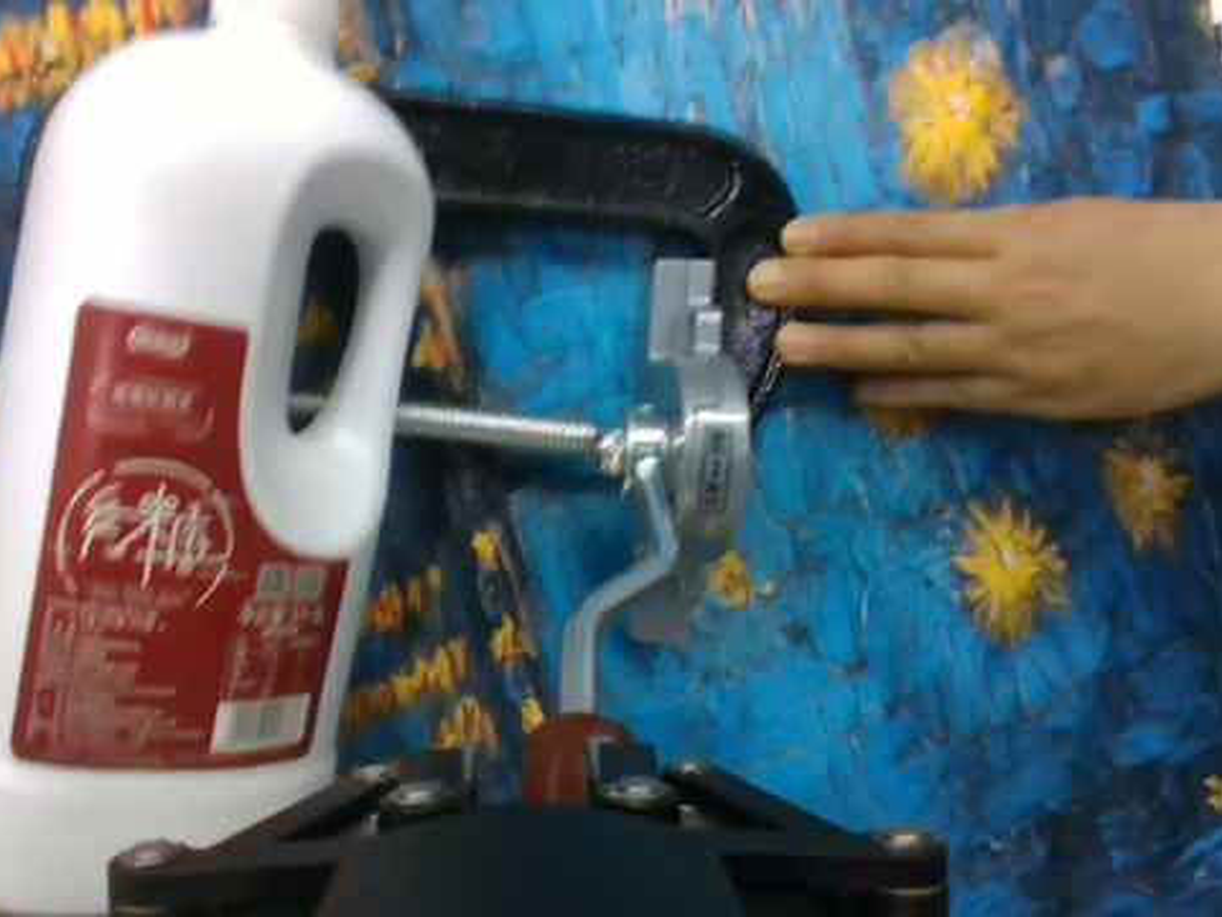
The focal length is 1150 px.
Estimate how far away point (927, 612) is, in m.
0.473
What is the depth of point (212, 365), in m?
0.328
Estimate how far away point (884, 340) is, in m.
0.431
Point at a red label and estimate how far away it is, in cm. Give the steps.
Pixel: (182, 622)
Opposite edges: (160, 768), (229, 330)
Apparent size = √((229 - 160)² + (768 - 330)²) = 443 px
Actual size ≈ 13.0 cm
Distance from the camera = focal length × actual size / apparent size = 1150 × 13.0 / 443 = 33.7 cm
